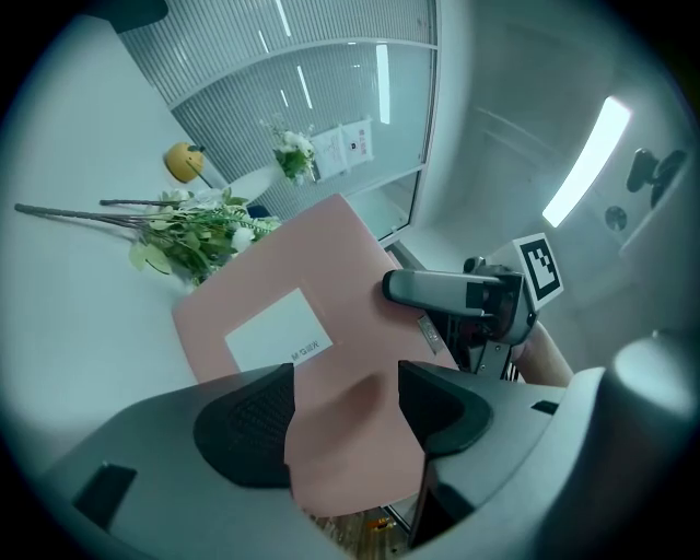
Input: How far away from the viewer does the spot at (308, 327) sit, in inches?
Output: 5.2 in
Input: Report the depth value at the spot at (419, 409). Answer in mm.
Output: 65 mm
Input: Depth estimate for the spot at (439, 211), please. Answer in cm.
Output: 233.7 cm
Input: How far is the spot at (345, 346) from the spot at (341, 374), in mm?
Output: 24 mm
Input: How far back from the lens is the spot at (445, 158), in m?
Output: 1.463 m
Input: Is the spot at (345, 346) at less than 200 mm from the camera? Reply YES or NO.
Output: YES
